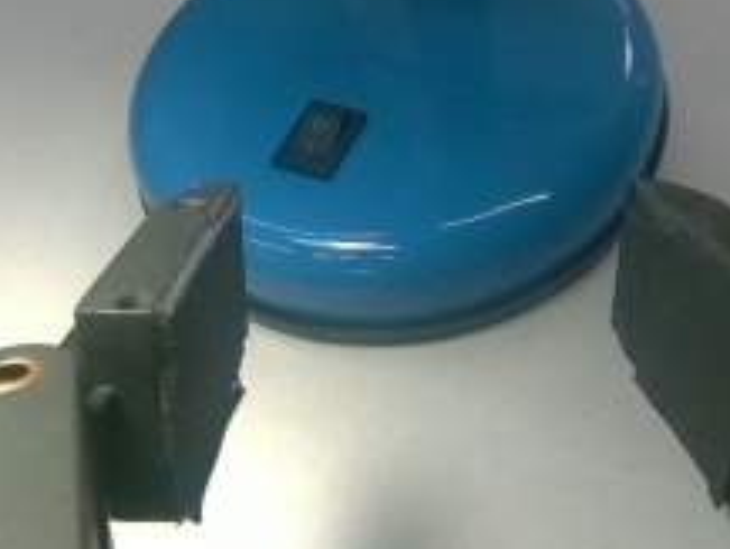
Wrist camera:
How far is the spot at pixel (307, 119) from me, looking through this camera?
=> around 16.9 cm
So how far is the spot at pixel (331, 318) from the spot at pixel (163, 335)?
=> around 9.1 cm
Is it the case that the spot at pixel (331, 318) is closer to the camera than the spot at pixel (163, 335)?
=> no
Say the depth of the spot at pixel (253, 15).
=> around 19.5 cm
